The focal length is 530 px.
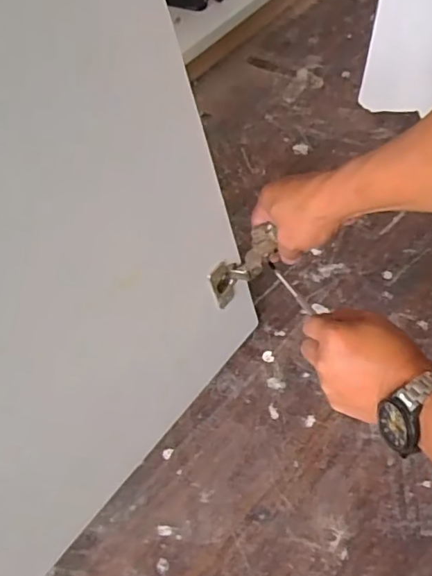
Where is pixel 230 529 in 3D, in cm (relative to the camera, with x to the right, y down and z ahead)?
(1.6, 24.6, 55.4)

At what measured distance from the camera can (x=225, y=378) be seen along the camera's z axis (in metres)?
0.628

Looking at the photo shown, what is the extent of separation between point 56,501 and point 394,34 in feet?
2.248

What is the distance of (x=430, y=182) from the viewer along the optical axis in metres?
0.354

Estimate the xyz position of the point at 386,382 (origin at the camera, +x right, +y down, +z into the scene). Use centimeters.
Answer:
(13.6, 7.5, 42.1)

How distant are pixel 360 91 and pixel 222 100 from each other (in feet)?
0.703

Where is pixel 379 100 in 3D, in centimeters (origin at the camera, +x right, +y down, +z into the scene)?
(24.5, -27.9, 77.3)

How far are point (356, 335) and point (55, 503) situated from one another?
1.083 feet

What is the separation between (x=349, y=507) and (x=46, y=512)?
11.79 inches

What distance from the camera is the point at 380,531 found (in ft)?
1.770

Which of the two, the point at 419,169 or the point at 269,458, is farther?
the point at 269,458

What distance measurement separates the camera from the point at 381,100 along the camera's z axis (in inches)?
30.31

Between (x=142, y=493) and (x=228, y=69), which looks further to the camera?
(x=228, y=69)

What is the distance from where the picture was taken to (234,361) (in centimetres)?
63.6

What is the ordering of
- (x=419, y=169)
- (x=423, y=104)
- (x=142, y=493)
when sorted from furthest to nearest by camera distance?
(x=423, y=104) → (x=142, y=493) → (x=419, y=169)

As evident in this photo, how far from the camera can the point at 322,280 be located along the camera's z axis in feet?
2.222

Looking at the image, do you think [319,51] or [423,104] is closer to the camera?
[423,104]

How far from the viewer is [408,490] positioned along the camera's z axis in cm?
55.1

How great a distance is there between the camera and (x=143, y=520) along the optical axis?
563 millimetres

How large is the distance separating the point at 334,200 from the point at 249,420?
281 millimetres

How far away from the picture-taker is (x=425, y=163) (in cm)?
35.1

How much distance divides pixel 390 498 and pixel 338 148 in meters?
0.477

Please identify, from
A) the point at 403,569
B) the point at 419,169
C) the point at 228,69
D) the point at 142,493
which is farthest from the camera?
the point at 228,69
